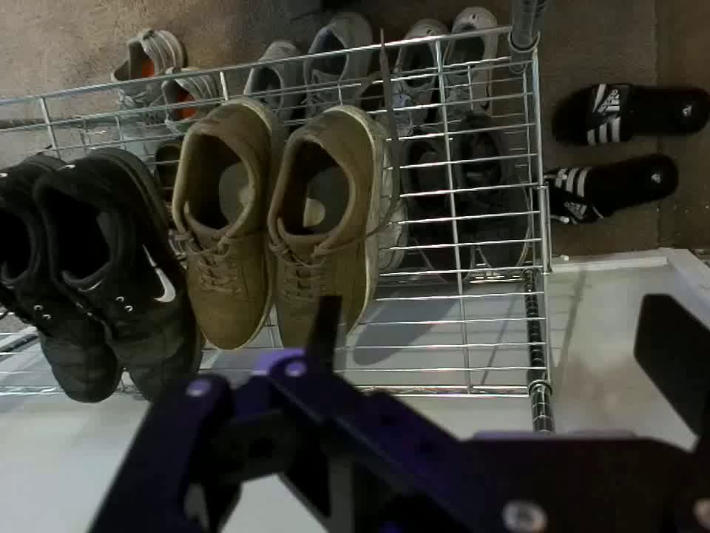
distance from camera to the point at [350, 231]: 54.3 centimetres
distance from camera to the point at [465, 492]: 7.2 centimetres
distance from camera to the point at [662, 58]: 99.3 centimetres
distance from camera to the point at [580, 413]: 61.4 centimetres
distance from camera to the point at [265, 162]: 56.3 centimetres
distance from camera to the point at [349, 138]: 54.1 centimetres
